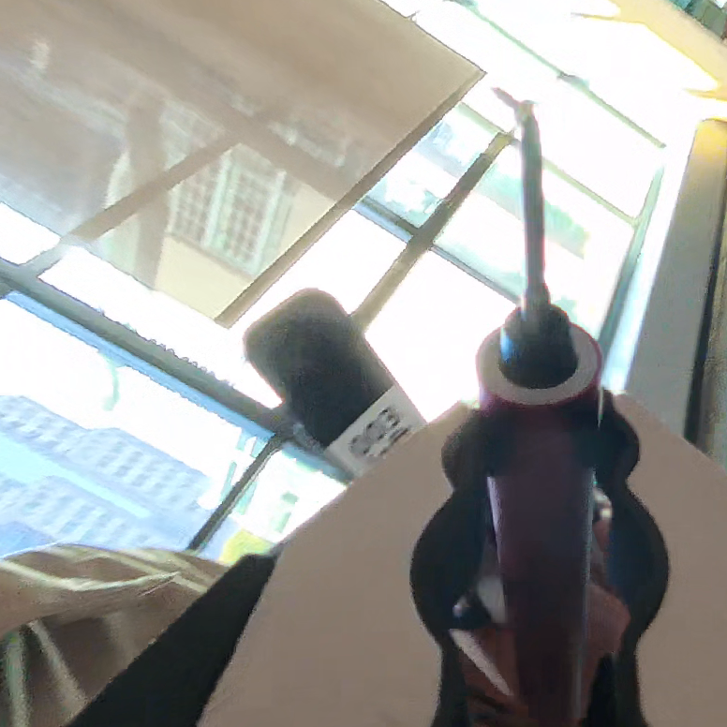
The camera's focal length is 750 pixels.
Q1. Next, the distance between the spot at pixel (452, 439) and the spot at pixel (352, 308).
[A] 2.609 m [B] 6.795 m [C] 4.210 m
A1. A

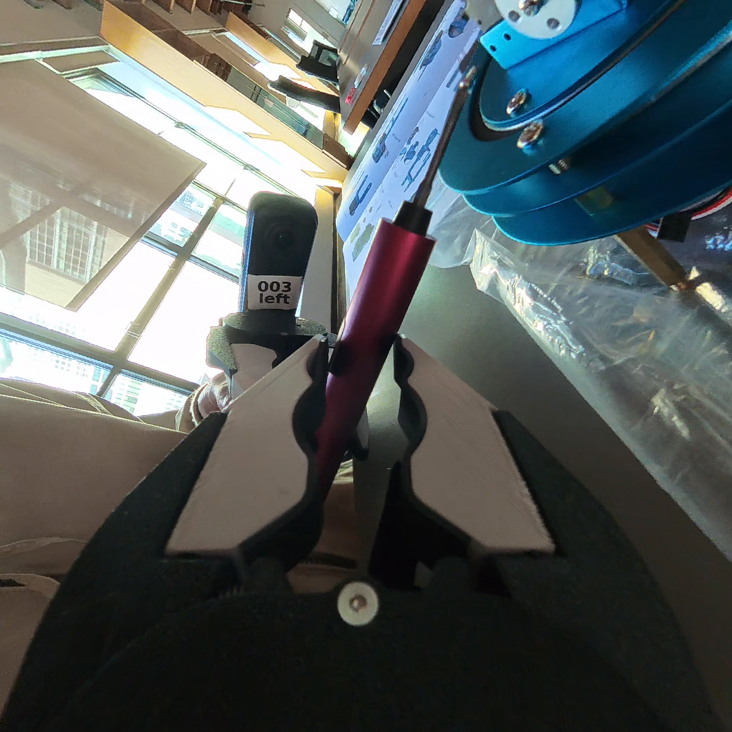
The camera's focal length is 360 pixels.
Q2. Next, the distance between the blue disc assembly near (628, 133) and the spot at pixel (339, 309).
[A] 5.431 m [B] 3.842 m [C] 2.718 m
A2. C

